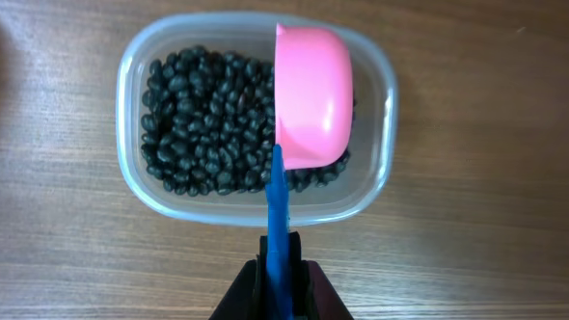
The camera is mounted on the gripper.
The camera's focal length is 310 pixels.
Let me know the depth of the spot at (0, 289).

Looks like 24.3 centimeters.

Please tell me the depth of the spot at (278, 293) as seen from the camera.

7.8 centimeters.

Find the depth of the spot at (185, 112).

18.6 centimeters or so.

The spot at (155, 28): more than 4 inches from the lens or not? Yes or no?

yes

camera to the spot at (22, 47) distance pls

22.4 centimeters or so.

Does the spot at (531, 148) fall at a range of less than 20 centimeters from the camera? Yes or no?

no

